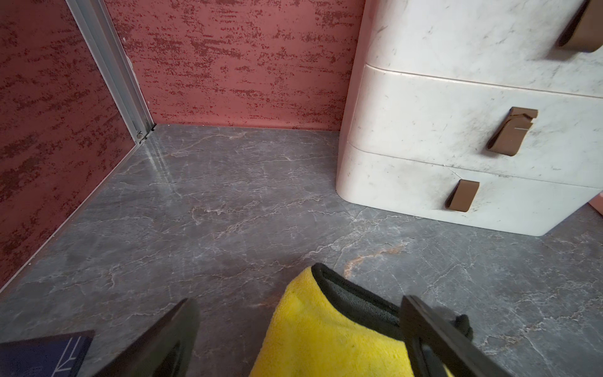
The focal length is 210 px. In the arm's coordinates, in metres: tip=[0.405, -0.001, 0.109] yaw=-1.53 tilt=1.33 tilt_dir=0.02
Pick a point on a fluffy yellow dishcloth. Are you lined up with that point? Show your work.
Fluffy yellow dishcloth: pixel (326, 336)
Spot straight below the gripper: (292, 353)
Offset right in the image ≈ 0.024 m
Offset up in the image ≈ 0.011 m
Image right, in the arm's axes = (cos(yaw), sin(yaw)) = (cos(-1.53), sin(-1.53)) = (0.041, -0.999)
Image up, in the arm's axes = (-sin(yaw), cos(yaw)) = (0.999, 0.041)
Move = offset right × image right + offset up × image up = 0.024 × (0.041, -0.999) + 0.011 × (0.999, 0.041) = (0.012, -0.024) m
New position = tip + move = (0.405, -0.001) + (0.012, -0.024) = (0.417, -0.025) m
Length of the move = √(0.012² + (-0.024)²) = 0.027 m
Lined up (within 0.02 m)? 0.027 ≥ 0.02, so no
